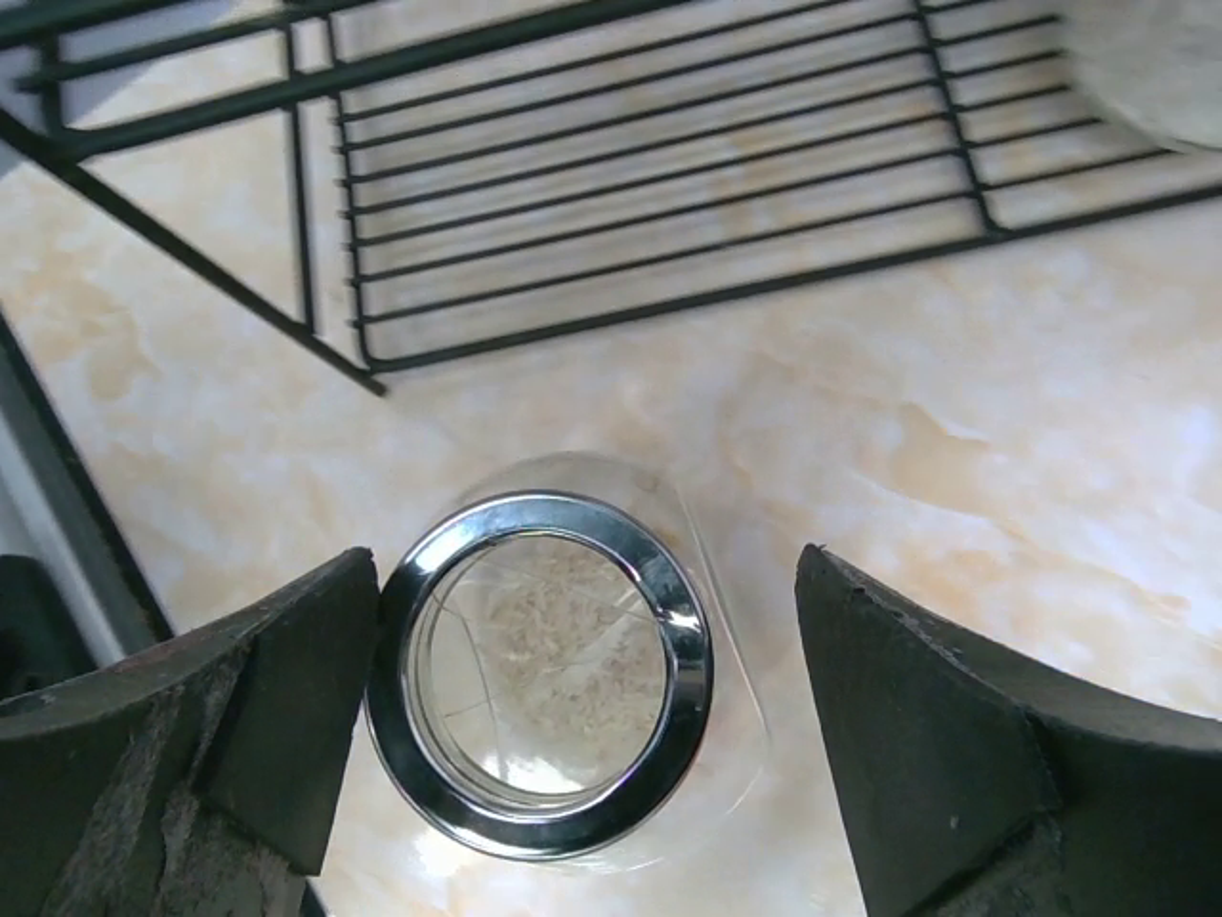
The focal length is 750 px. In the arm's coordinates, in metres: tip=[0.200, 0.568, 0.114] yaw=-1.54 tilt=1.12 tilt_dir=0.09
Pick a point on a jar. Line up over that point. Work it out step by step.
Jar: pixel (1142, 56)
Where the gripper would land: (592, 566)
Error right in the image ≈ 0.165 m
Error up in the image ≈ 0.166 m
Image right, in the arm's axes = (cos(yaw), sin(yaw)) = (cos(-1.54), sin(-1.54)) = (0.031, -1.000)
Image up, in the arm's axes = (-sin(yaw), cos(yaw)) = (1.000, 0.031)
Move = error right * image right + error up * image up = 0.165 * (0.031, -1.000) + 0.166 * (1.000, 0.031) = (0.171, -0.160) m
Target = tip + move = (0.200, 0.568) + (0.171, -0.160) = (0.371, 0.408) m
Distance to move = sqrt(0.171^2 + (-0.160)^2) = 0.234 m
Lined up before the move (within 0.02 m)? 0.234 >= 0.02, so no
